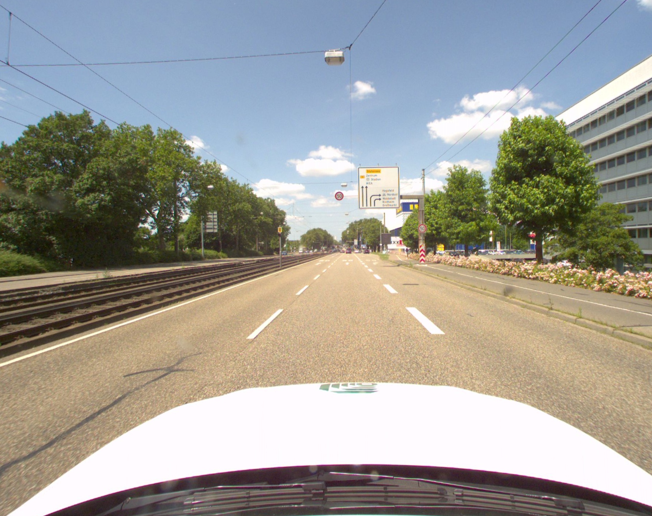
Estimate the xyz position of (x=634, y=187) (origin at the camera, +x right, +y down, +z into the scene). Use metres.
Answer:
(41.45, -9.27, 45.37)

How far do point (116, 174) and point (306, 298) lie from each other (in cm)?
2715

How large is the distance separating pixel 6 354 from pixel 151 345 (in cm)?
189

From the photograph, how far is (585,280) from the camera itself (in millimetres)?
11571

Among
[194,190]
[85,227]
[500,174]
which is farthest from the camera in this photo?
[194,190]

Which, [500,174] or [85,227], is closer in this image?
[500,174]

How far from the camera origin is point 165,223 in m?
45.1

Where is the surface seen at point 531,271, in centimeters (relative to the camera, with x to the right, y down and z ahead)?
(884, 57, 1479)

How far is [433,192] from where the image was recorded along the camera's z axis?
1527 inches

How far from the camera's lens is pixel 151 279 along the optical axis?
842 inches

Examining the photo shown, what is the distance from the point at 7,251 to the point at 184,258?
75.7 feet

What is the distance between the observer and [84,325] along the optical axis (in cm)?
732

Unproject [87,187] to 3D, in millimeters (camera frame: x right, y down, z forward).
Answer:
(-19377, -5725, 29934)

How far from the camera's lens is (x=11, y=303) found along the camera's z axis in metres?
12.0

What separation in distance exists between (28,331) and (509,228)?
1961 centimetres

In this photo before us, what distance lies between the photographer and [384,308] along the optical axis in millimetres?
9229

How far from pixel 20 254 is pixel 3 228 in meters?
2.86

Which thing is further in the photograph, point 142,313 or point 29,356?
point 142,313

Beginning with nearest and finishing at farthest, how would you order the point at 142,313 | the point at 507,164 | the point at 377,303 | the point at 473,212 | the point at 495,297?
the point at 142,313 → the point at 377,303 → the point at 495,297 → the point at 507,164 → the point at 473,212

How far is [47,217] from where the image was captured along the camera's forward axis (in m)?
27.9

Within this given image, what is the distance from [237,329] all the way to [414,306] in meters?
4.75

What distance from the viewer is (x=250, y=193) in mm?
79330

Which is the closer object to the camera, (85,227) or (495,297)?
(495,297)
